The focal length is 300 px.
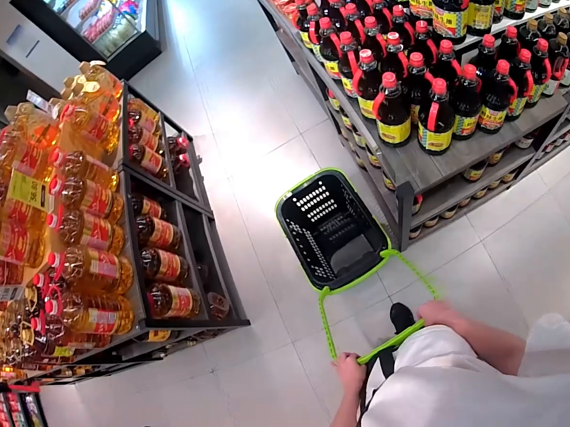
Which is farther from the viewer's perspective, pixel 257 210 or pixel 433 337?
pixel 257 210

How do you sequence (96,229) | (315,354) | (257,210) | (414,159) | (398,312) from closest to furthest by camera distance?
(414,159)
(96,229)
(398,312)
(315,354)
(257,210)

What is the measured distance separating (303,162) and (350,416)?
5.412ft

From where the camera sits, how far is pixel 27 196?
34.02 inches

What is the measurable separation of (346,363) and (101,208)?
1.105 metres

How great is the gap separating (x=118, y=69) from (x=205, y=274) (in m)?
3.098

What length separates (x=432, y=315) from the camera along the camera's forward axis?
0.616 metres

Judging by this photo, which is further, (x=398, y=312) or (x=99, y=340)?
(x=398, y=312)

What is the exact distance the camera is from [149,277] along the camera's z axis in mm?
1249

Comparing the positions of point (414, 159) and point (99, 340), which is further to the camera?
point (99, 340)

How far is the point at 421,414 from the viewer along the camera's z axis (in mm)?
263

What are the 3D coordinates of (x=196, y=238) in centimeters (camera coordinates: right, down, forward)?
(-58.0, 16.3, 188.4)

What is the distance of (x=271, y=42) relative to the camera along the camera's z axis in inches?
101.80

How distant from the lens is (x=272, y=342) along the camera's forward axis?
162.1 cm

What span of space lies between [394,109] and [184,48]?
3765mm

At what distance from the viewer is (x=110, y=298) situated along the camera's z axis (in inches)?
37.72

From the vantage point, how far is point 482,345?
43.6cm

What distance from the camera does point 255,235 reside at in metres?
1.912

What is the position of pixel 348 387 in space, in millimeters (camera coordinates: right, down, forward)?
(151, 427, 622)

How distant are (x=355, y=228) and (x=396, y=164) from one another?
84.3 centimetres

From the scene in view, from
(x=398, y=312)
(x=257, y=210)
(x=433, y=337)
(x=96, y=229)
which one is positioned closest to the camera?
(x=433, y=337)

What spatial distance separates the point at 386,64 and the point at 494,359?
0.798 m

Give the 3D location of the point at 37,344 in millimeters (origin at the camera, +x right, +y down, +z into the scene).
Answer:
(-1093, 577, 854)
